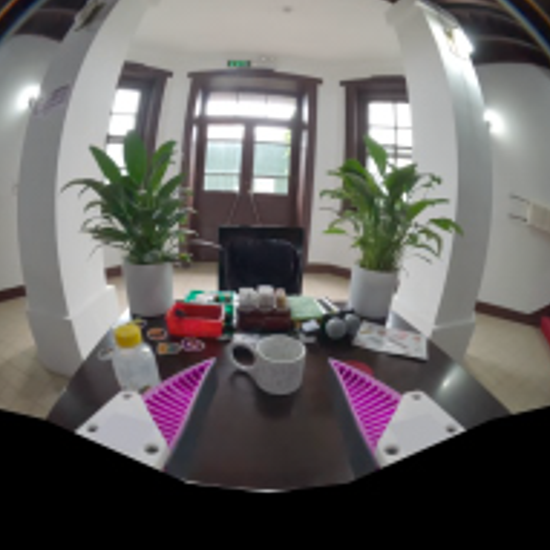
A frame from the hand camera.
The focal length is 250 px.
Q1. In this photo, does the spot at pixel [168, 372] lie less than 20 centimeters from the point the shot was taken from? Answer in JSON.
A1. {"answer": false}

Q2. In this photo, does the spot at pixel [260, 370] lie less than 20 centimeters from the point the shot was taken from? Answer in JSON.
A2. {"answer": false}

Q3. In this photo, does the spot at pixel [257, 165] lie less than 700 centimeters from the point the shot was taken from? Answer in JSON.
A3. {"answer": true}

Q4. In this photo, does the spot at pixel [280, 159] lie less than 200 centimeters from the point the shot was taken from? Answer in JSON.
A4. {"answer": false}

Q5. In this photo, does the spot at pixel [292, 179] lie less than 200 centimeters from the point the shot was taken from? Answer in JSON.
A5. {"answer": false}

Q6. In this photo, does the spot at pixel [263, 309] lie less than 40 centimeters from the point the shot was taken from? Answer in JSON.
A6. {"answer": false}

